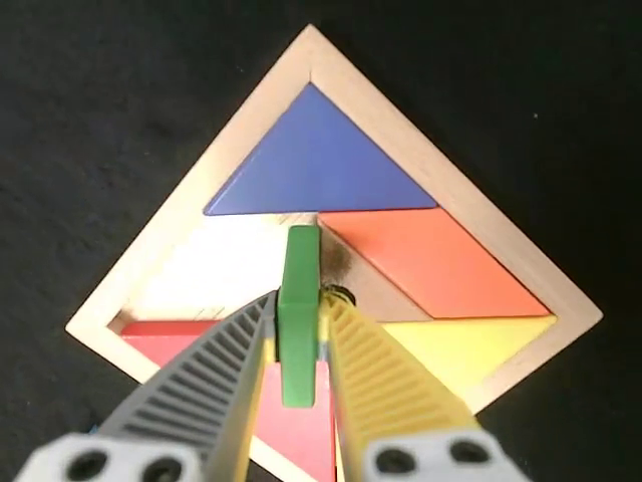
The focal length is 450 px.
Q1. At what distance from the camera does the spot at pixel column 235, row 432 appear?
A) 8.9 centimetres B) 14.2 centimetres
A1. A) 8.9 centimetres

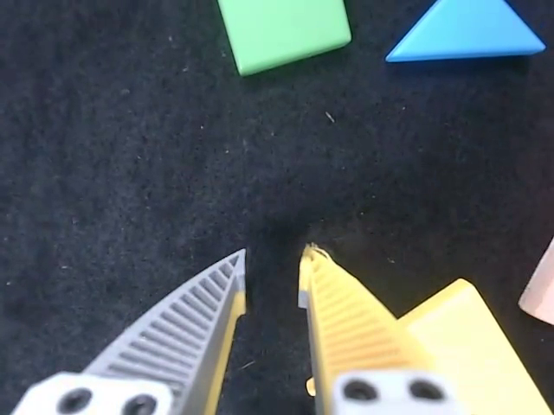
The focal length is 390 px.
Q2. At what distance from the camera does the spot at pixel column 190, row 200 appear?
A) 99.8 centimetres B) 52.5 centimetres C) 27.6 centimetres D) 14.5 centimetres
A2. D) 14.5 centimetres

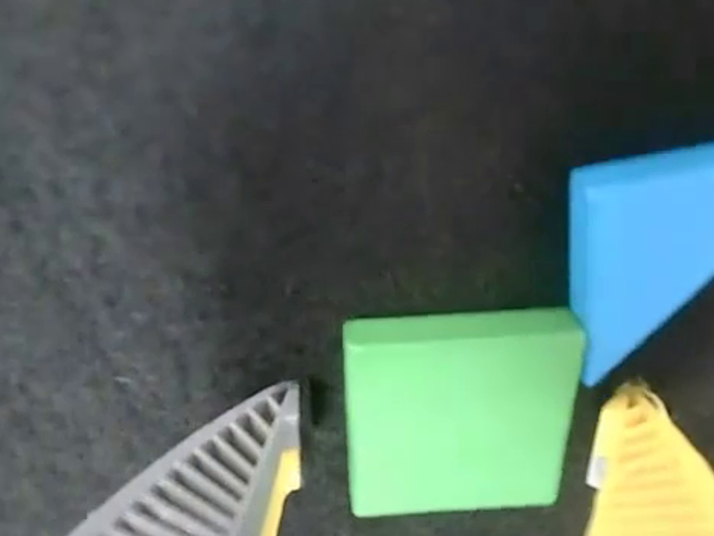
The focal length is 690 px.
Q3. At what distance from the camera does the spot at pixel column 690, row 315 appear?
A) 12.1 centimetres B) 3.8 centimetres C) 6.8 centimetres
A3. A) 12.1 centimetres

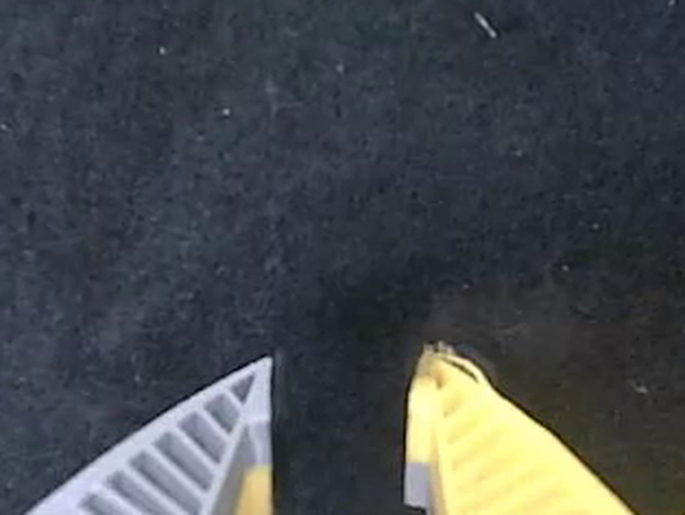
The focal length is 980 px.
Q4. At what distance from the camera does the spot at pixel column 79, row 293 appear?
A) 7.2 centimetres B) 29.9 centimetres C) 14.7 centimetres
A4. C) 14.7 centimetres

